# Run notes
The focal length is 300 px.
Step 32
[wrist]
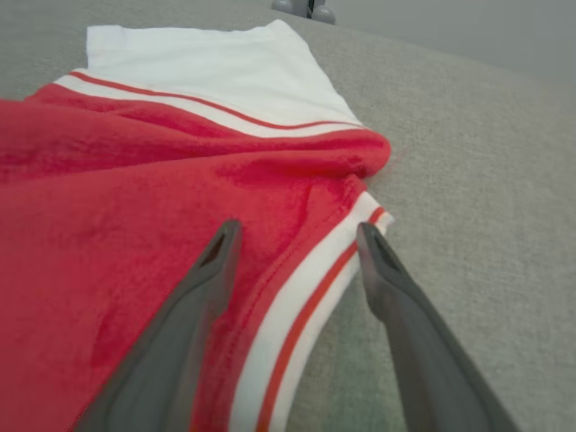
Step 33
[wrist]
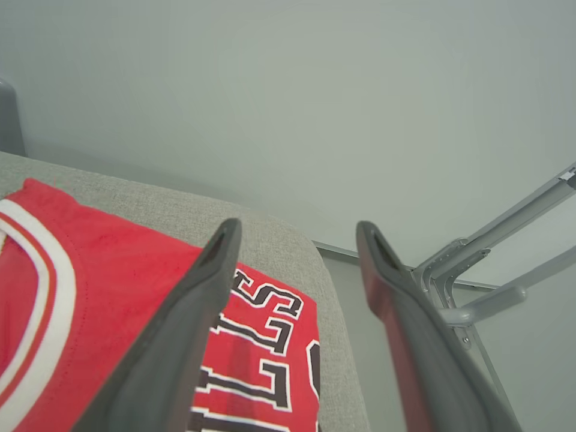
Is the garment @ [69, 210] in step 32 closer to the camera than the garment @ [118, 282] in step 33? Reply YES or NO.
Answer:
YES.
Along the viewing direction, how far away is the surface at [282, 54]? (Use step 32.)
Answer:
~18.8 cm.
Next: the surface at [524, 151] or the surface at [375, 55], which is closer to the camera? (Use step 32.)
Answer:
The surface at [524, 151].
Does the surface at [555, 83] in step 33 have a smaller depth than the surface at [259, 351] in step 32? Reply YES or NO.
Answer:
NO.
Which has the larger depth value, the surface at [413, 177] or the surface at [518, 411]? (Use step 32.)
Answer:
The surface at [413, 177].
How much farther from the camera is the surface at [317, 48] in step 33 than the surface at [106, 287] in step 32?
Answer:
29.7 cm.
